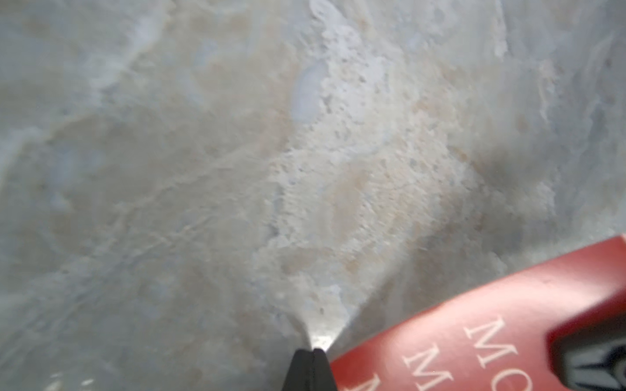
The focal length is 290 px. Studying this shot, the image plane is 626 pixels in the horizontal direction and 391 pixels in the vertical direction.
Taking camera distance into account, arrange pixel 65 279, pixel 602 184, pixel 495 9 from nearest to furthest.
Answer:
1. pixel 65 279
2. pixel 495 9
3. pixel 602 184

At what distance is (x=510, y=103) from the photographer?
126mm

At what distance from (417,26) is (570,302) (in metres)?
0.099

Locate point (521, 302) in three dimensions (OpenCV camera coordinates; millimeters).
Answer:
(66, 32, 94)

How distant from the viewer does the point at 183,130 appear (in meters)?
0.080

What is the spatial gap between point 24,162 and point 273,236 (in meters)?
0.063

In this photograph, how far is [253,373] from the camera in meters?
0.092

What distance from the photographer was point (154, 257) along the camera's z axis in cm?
8.0

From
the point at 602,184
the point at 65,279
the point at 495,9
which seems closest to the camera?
the point at 65,279

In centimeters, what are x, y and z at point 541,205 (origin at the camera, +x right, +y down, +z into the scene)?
(10.7, 0.5, 13.8)

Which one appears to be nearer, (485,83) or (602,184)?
(485,83)

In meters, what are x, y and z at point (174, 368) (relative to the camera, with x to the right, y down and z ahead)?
(-0.040, 0.046, 0.084)

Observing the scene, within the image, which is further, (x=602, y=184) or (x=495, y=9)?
(x=602, y=184)

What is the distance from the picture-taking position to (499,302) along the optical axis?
0.308ft

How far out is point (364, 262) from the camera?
0.343 ft

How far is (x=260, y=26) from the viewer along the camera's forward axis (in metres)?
0.086

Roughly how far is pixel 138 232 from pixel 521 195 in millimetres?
150

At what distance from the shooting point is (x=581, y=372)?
9.1 cm

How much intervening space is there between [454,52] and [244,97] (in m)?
0.083

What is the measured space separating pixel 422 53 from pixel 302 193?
0.066 m

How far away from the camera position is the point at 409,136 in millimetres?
108

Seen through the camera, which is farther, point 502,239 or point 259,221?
point 502,239
